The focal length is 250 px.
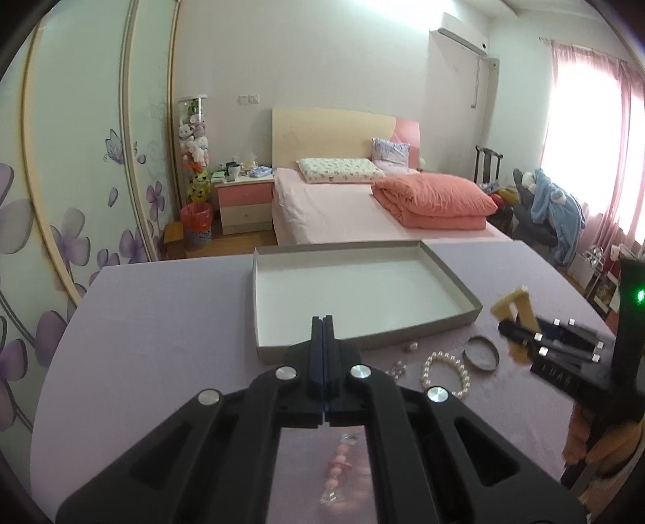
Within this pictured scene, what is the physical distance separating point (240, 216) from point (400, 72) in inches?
82.41

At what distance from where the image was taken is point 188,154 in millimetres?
1635

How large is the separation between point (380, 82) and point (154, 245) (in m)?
2.371

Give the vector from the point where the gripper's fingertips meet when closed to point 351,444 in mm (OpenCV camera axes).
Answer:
(29, 142, 62)

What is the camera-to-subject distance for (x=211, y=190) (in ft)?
6.061

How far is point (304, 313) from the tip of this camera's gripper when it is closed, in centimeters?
21.1

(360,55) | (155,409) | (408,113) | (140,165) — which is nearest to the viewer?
(155,409)

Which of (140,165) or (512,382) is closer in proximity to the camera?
(512,382)

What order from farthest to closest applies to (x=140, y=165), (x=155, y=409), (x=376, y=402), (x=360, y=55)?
(x=360, y=55), (x=140, y=165), (x=155, y=409), (x=376, y=402)

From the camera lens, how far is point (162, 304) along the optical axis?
32.4cm

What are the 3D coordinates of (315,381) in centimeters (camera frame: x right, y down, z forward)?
(-0.2, 3.8, 7.4)

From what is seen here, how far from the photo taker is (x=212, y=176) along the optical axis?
174.5cm

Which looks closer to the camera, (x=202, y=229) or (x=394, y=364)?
(x=394, y=364)

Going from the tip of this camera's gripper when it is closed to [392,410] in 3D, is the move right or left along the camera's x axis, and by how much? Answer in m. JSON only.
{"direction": "right", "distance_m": 0.020}

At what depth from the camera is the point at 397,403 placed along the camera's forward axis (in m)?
0.062

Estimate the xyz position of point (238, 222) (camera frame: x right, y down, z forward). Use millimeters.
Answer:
(-681, -337, 1934)

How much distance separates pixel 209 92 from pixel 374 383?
2.283 meters

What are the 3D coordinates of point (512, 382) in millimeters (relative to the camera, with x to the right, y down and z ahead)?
(265, 165, 236)

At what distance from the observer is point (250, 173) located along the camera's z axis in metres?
1.864

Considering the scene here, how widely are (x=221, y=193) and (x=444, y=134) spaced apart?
244.4cm

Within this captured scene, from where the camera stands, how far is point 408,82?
1893 millimetres

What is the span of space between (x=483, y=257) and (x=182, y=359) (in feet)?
2.086

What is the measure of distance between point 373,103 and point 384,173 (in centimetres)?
74.7

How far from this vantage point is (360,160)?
2.066m

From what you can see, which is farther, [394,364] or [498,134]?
[498,134]

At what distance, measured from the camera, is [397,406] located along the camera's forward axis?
6.1 cm

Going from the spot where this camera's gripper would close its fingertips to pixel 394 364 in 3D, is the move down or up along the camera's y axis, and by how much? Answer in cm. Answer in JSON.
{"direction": "down", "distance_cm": 8.8}
